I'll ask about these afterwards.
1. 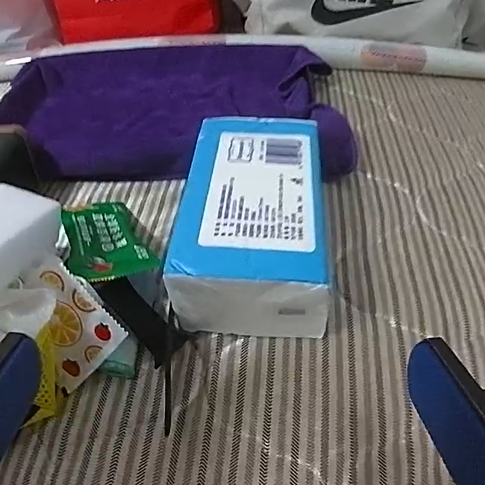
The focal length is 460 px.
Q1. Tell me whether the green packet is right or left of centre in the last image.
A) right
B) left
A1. B

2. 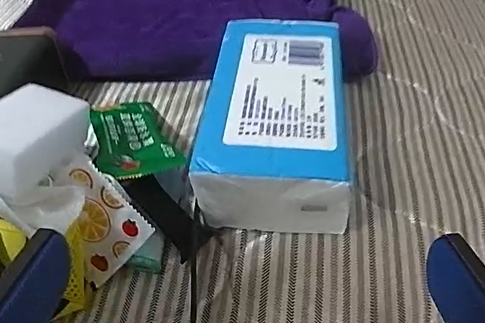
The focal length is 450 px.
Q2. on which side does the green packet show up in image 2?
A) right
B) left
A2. B

